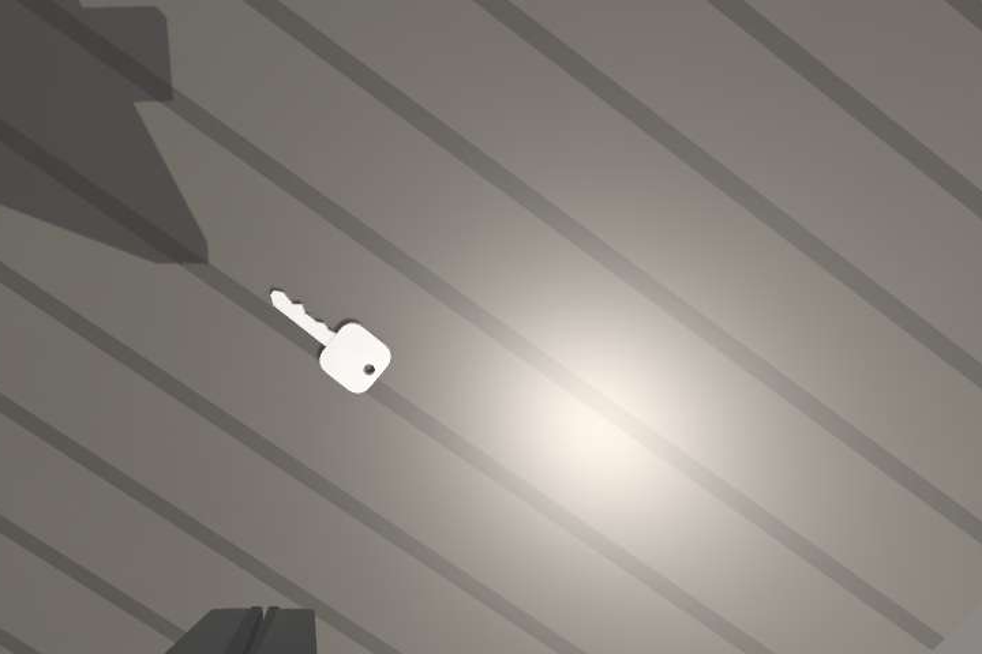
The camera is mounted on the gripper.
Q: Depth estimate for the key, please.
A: The key has a depth from the camera of 20 cm.
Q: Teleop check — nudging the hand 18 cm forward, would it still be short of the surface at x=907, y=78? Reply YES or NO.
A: NO
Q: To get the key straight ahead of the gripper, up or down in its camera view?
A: In the wrist camera frame, the gripper points at the key by going up.
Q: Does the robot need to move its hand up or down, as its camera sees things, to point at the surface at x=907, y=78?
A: Going by the hand-eye camera, the hand must shift toward the surface at x=907, y=78 up.
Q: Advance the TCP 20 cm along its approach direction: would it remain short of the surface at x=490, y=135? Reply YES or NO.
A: NO
